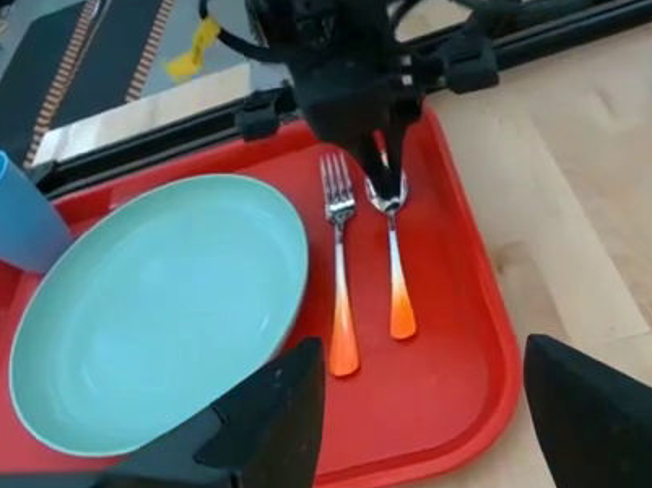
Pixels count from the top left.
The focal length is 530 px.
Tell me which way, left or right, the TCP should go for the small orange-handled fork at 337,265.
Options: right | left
left
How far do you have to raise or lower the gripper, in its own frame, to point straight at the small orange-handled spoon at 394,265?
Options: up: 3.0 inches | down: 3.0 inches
down: 3.0 inches
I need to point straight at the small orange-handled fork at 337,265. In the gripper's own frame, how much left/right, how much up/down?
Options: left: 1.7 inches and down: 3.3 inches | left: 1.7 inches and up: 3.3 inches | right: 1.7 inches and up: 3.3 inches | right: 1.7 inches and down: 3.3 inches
left: 1.7 inches and down: 3.3 inches
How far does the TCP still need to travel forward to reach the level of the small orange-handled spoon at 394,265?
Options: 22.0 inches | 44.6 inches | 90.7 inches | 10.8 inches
10.8 inches
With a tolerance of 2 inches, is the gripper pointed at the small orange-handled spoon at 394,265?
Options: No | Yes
No
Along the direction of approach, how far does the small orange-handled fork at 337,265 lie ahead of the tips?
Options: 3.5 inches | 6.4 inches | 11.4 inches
11.4 inches
